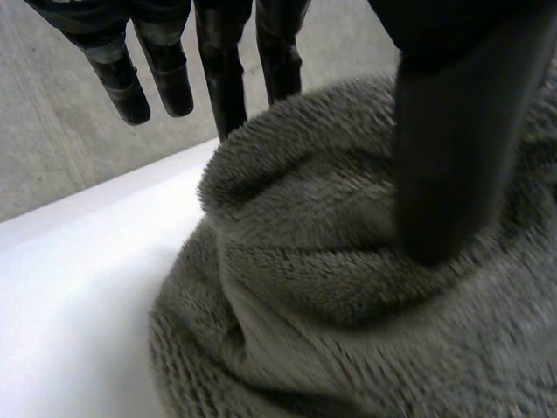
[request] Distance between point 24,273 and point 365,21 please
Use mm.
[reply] 1061 mm
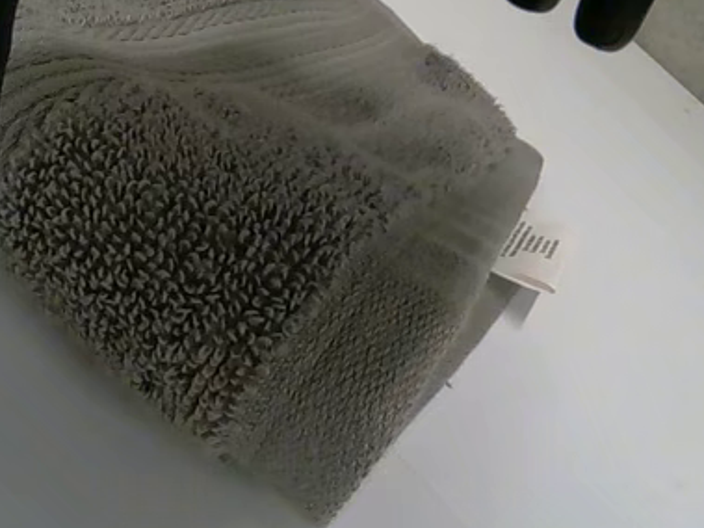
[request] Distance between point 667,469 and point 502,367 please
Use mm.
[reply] 61 mm
